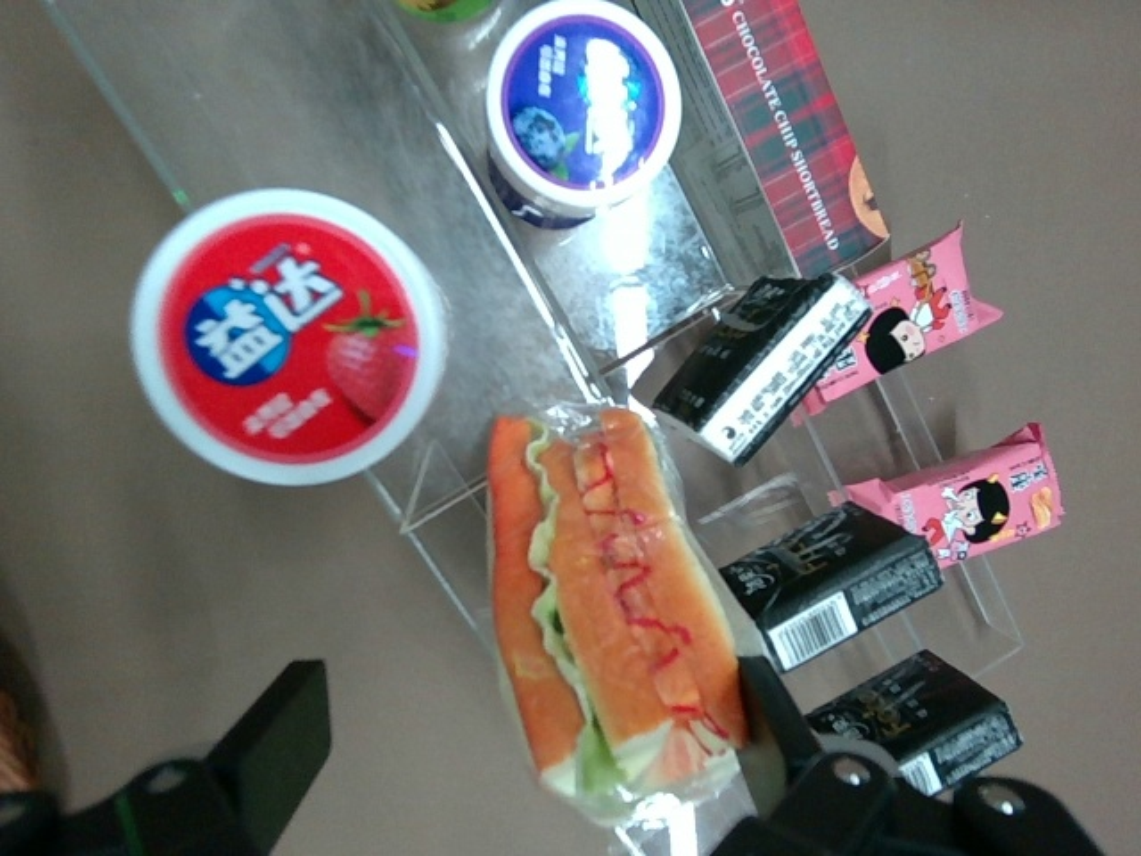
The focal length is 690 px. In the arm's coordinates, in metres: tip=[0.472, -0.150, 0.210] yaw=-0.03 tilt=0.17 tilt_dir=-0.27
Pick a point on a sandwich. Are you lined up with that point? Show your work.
Sandwich: pixel (610, 609)
Spot straight below the gripper: (535, 664)
Gap right in the image ~ 0.015 m
Gap up in the image ~ 0.017 m
Image right, in the arm's axes = (cos(yaw), sin(yaw)) = (cos(-0.03), sin(-0.03)) = (1.000, -0.030)
Image up, in the arm's axes = (-sin(yaw), cos(yaw)) = (0.030, 1.000)
Move = gap right * image right + gap up * image up = 0.015 * (1.000, -0.030) + 0.017 * (0.030, 1.000) = (0.016, 0.017) m
Goal = tip + move = (0.472, -0.150) + (0.016, 0.017) = (0.488, -0.133) m
Distance to move = sqrt(0.016**2 + 0.017**2) = 0.023 m
Lined up (within 0.02 m)? 0.023 >= 0.02, so no
